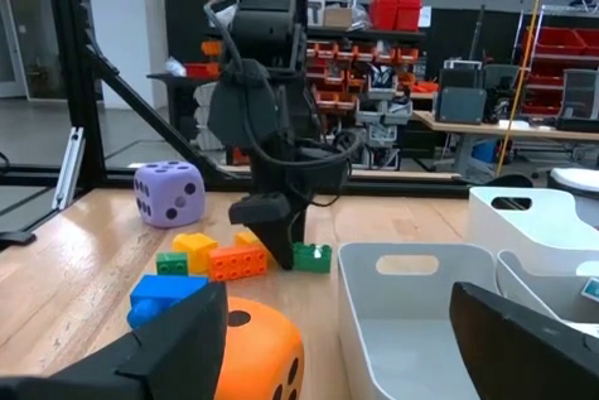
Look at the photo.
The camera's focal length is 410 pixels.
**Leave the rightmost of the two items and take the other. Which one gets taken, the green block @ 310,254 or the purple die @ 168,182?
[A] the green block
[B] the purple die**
[B]

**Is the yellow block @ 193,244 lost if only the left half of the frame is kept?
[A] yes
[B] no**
[B]

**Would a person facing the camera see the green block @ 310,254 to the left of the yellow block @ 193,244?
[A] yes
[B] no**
[A]

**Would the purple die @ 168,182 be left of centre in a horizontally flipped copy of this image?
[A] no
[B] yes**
[A]

